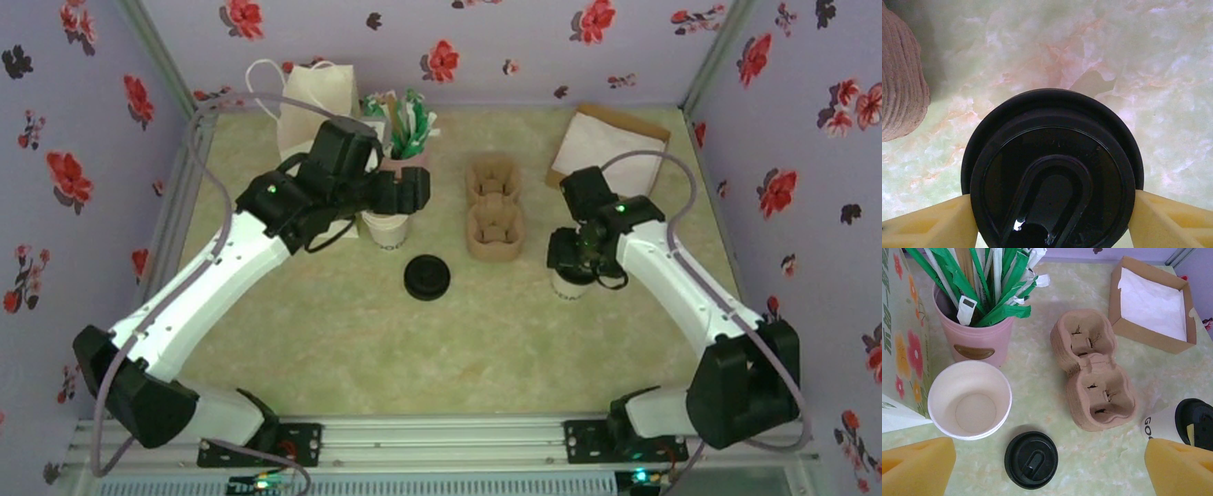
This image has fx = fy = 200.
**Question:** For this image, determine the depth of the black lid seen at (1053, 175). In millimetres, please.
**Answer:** 80

